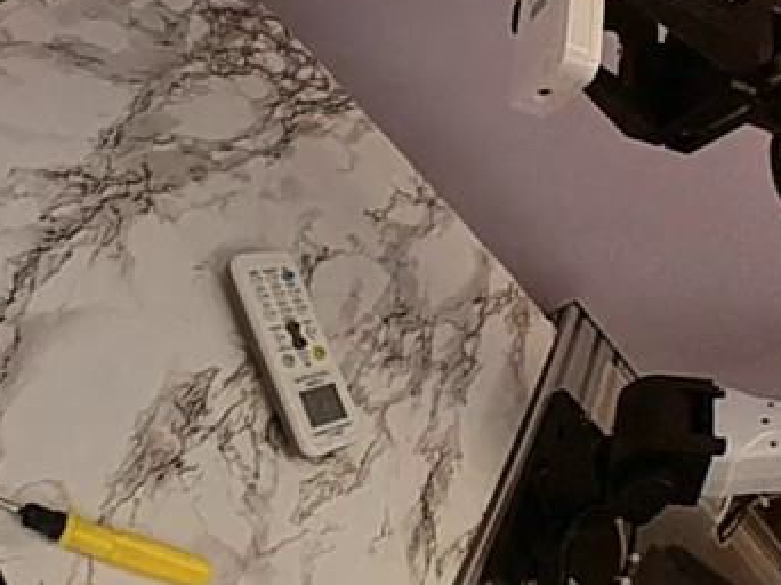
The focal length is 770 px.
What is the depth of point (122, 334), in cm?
41.7
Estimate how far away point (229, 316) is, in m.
0.47
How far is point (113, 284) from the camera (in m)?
0.43
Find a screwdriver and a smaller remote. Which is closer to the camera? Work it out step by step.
Screwdriver: at (140, 554), depth: about 34.0 cm
Smaller remote: at (295, 357), depth: about 45.3 cm
Depths: 34.0 < 45.3
Closer to the camera: screwdriver
